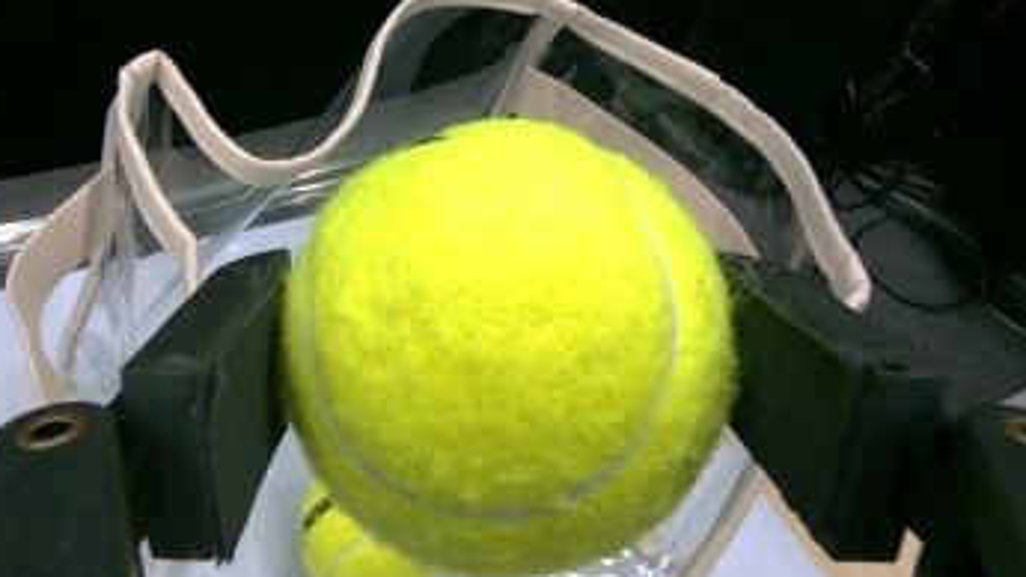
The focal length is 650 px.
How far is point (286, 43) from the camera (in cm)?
115.9
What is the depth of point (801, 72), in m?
1.38
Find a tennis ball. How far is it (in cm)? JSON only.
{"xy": [510, 352], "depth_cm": 5.9}
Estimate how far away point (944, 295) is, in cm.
141.4
